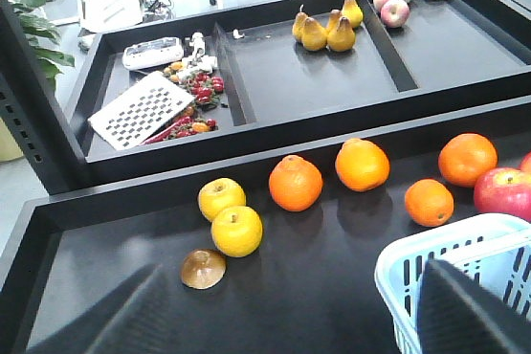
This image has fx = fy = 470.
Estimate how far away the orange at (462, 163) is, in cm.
75.9
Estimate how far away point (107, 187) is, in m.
0.840
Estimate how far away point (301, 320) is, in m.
0.656
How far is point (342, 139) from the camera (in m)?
0.864
